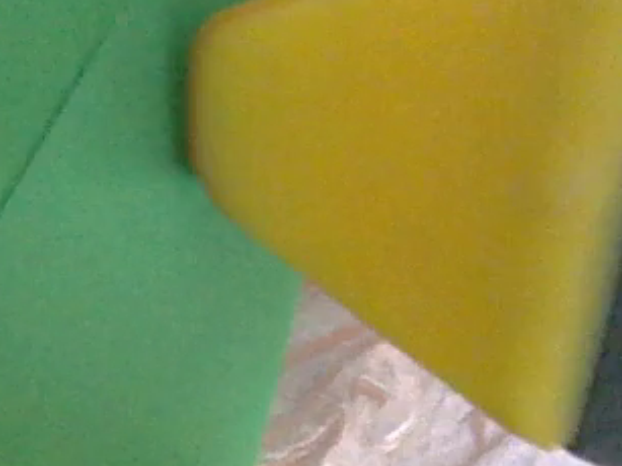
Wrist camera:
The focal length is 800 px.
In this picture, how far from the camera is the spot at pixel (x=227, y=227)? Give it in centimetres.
8.1
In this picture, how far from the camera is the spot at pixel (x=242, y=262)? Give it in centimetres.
8.3
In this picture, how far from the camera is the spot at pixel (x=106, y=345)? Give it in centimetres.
7.1
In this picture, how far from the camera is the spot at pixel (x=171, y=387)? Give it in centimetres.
7.8
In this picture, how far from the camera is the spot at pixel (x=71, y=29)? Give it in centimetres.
6.4
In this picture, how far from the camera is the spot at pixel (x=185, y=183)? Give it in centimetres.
7.5
